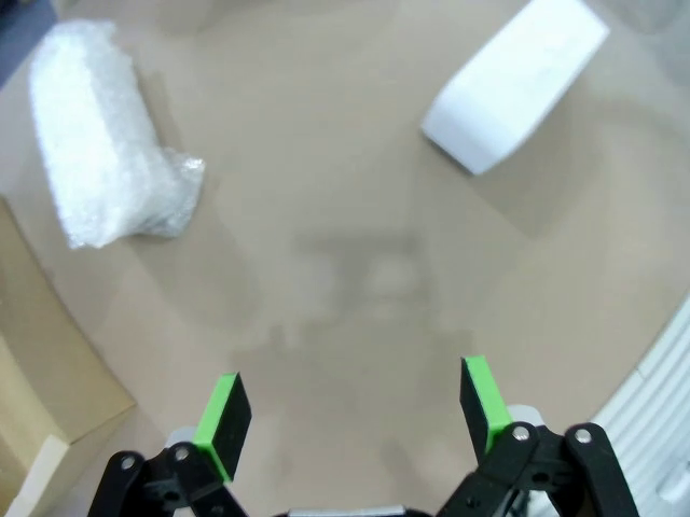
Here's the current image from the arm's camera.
From where the picture was taken, the brown cardboard box located at column 43, row 366 is about 0.196 m away.
Ranking point column 44, row 253 and point column 668, row 395 by depth, the farther comes out as point column 668, row 395.
Between point column 540, row 247 and point column 638, row 500, the one closer to the camera is point column 540, row 247.
Between point column 625, row 84 and point column 465, row 92, the one that comes first in depth is point column 465, row 92.
The distance between the camera and point column 79, row 52 comes out to 0.181 m.
A straight line from the brown cardboard box located at column 43, row 366 to point column 625, row 84 would be 0.489 m long.
